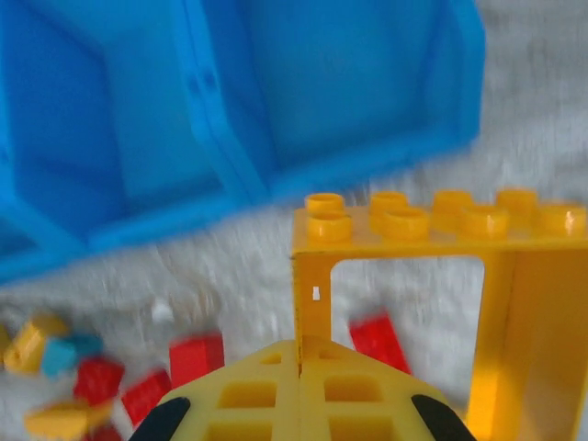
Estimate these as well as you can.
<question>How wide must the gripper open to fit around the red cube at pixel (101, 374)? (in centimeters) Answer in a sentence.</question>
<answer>The red cube at pixel (101, 374) has a width of 3.5 centimetres.</answer>
